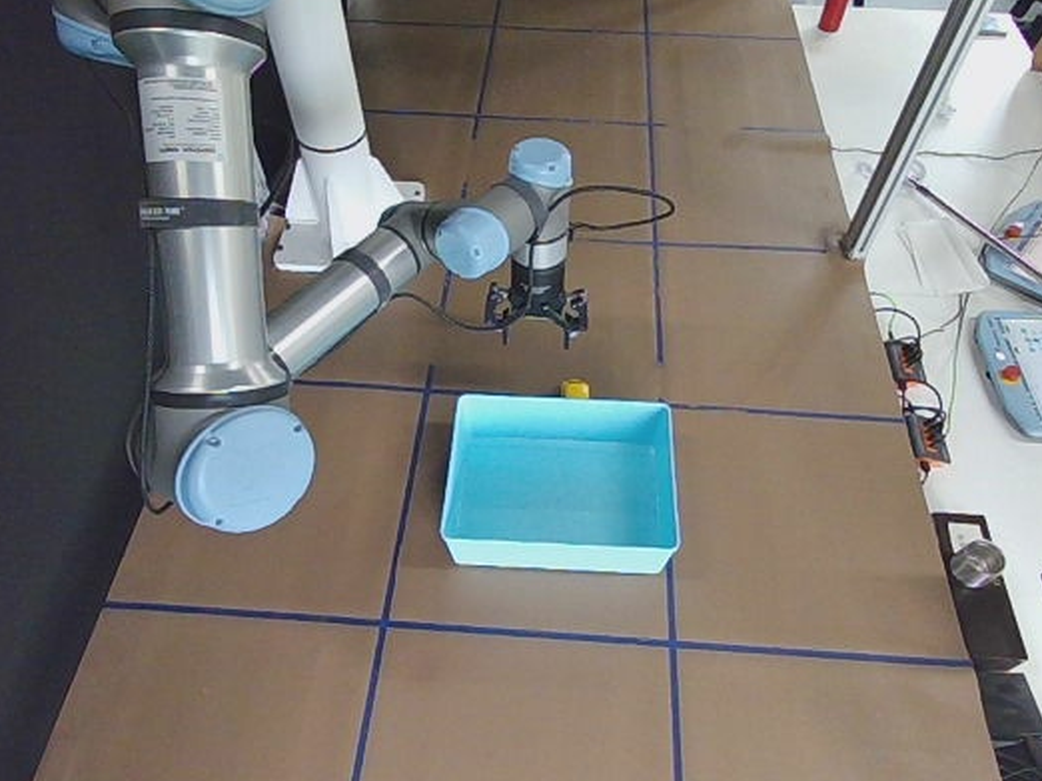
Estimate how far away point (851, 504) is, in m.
1.130
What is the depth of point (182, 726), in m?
0.947
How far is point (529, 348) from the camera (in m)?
1.304
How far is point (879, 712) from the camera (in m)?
0.957
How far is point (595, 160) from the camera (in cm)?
161.7
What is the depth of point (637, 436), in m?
1.185
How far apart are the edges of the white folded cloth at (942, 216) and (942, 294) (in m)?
0.219
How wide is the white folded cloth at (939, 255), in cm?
17.5
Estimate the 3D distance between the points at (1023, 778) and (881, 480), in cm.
43.3
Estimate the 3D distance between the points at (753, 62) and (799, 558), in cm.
135.8
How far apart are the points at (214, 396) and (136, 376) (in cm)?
76.7
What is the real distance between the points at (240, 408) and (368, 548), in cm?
50.7
